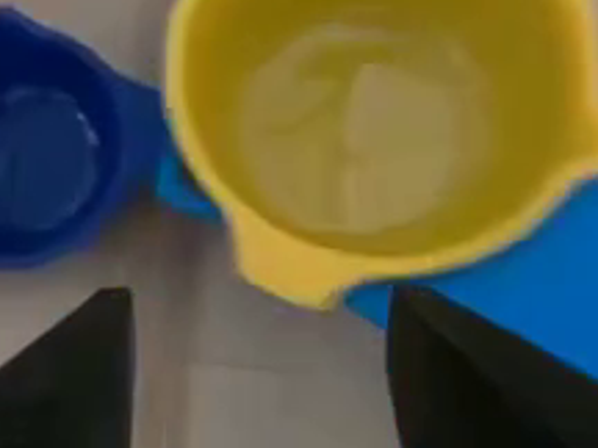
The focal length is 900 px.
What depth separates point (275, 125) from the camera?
0.19 meters

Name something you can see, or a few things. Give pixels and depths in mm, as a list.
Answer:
- small dark-blue cup (6,164): 198 mm

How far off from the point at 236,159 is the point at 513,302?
0.191 ft

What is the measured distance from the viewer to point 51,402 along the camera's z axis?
72mm

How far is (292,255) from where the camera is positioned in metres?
0.16

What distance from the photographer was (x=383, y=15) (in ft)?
0.62

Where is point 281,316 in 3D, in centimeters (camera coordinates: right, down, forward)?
(-0.5, 2.1, 20.3)

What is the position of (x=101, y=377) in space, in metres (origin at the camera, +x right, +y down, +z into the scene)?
(-0.018, 0.014, 0.080)

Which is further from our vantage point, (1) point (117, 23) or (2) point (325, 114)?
(1) point (117, 23)

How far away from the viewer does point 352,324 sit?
8.02 inches

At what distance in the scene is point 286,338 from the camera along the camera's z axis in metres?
0.20

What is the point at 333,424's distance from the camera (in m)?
0.20

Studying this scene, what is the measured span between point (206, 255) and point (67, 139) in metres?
0.04

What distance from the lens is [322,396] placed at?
0.659 feet

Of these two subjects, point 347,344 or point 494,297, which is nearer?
point 494,297

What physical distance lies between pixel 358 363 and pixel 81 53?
0.09m

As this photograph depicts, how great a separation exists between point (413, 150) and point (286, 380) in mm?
57

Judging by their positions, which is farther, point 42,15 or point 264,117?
point 42,15
